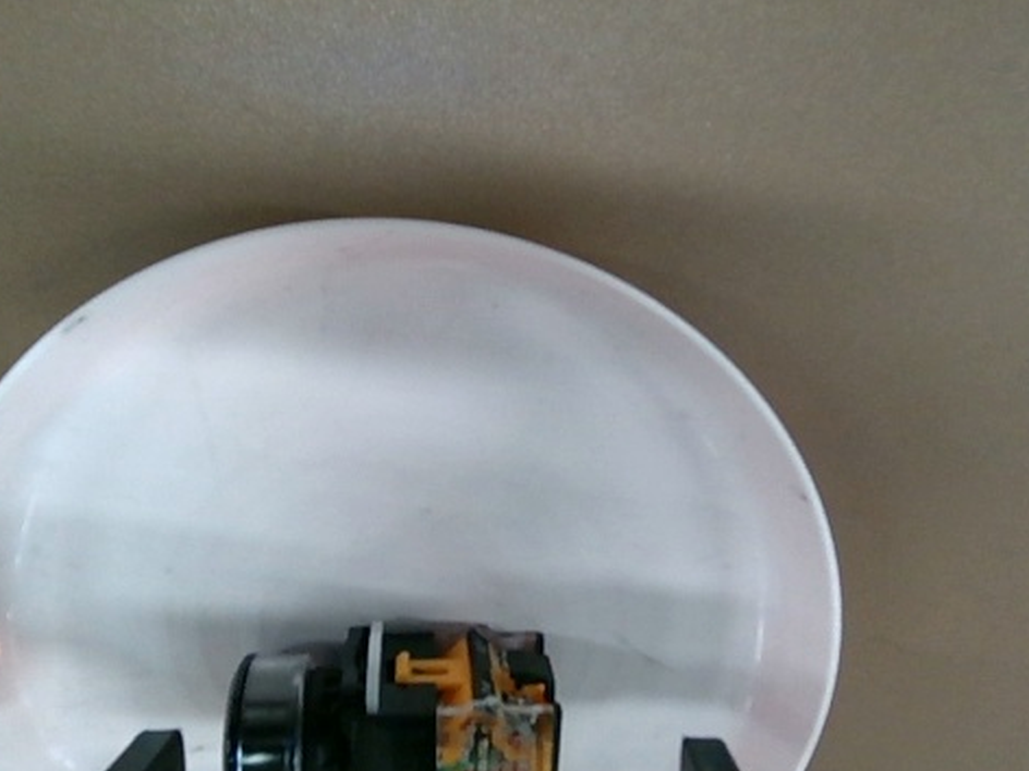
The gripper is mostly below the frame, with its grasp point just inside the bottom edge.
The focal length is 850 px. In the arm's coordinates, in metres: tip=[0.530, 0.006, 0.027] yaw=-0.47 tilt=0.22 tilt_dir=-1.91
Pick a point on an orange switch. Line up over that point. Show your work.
Orange switch: at (406, 728)
Going straight down, the gripper lands at: (440, 750)
Offset right in the picture ≈ -0.006 m
Offset up in the picture ≈ 0.006 m
Picture right, in the arm's axes = (cos(yaw), sin(yaw)) = (cos(-0.47), sin(-0.47)) = (0.892, -0.453)
Picture up, in the arm's axes = (-sin(yaw), cos(yaw)) = (0.453, 0.892)
Move = offset right × picture right + offset up × picture up = -0.006 × (0.892, -0.453) + 0.006 × (0.453, 0.892) = (-0.003, 0.008) m
Goal = tip + move = (0.530, 0.006) + (-0.003, 0.008) = (0.527, 0.014) m
Distance to move = √((-0.003)² + 0.008²) = 0.009 m
Lined up before the move (within 0.02 m)? 0.009 < 0.02, so yes
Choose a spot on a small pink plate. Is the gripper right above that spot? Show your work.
Small pink plate: at (384, 425)
Going straight down, the gripper lands at: (440, 750)
Offset right in the picture ≈ -0.010 m
Offset up in the picture ≈ 0.059 m
Picture right, in the arm's axes = (cos(yaw), sin(yaw)) = (cos(-0.47), sin(-0.47)) = (0.892, -0.453)
Picture up, in the arm's axes = (-sin(yaw), cos(yaw)) = (0.453, 0.892)
Move = offset right × picture right + offset up × picture up = -0.010 × (0.892, -0.453) + 0.059 × (0.453, 0.892) = (0.018, 0.057) m
Goal = tip + move = (0.530, 0.006) + (0.018, 0.057) = (0.548, 0.063) m
Distance to move = √(0.018² + 0.057²) = 0.060 m
Lined up (within 0.02 m)? 0.060 ≥ 0.02, so no
